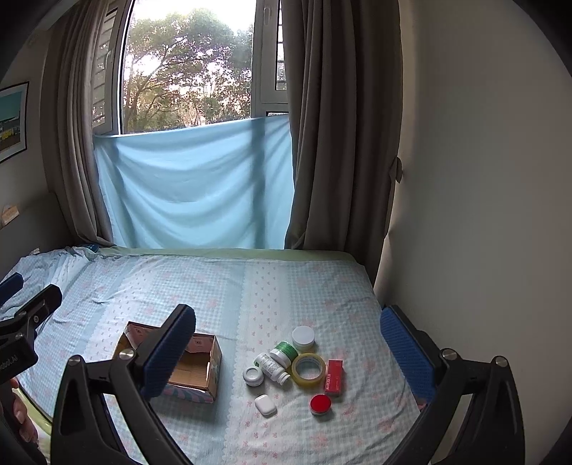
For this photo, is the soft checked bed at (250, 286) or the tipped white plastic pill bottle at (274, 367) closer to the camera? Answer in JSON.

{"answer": "tipped white plastic pill bottle"}

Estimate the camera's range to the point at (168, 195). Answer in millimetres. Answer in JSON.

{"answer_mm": 1117}

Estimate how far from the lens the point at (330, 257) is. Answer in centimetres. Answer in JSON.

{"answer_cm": 102.2}

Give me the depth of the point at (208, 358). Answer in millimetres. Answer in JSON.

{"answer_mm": 574}

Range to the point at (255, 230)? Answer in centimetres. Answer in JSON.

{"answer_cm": 126.3}

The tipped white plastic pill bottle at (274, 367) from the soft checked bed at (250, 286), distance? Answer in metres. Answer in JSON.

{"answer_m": 0.378}

